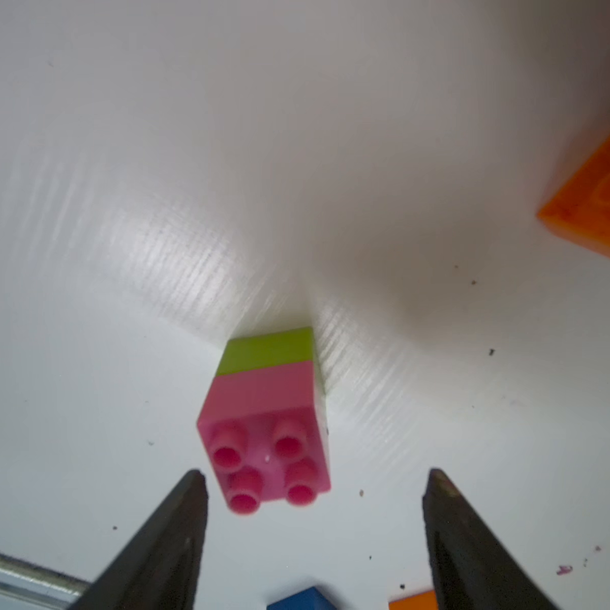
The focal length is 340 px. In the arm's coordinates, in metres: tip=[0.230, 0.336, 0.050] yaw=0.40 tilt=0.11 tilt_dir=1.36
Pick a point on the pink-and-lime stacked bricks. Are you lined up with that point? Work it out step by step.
Pink-and-lime stacked bricks: pixel (266, 418)
Going straight down, the gripper lands at: (312, 487)
Offset right in the image ~ -0.012 m
Offset up in the image ~ 0.021 m
Image right, in the arm's axes = (cos(yaw), sin(yaw)) = (cos(0.40), sin(0.40)) = (0.921, 0.389)
Image up, in the arm's axes = (-sin(yaw), cos(yaw)) = (-0.389, 0.921)
Move = offset right * image right + offset up * image up = -0.012 * (0.921, 0.389) + 0.021 * (-0.389, 0.921) = (-0.019, 0.015) m
Target = tip + move = (0.230, 0.336) + (-0.019, 0.015) = (0.211, 0.351) m
Length of the move = sqrt((-0.019)**2 + 0.015**2) = 0.024 m
Lined up (within 0.02 m)? 0.024 >= 0.02, so no
